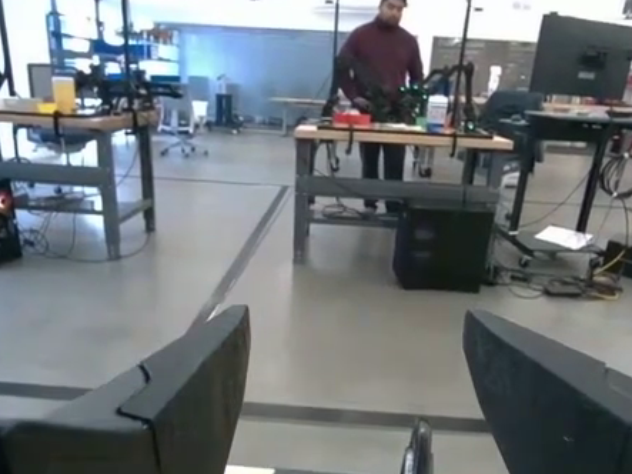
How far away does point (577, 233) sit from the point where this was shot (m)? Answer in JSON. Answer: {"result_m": 2.77}
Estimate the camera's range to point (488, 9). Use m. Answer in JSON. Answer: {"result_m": 4.11}
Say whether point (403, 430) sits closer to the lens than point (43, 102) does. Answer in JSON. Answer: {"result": true}
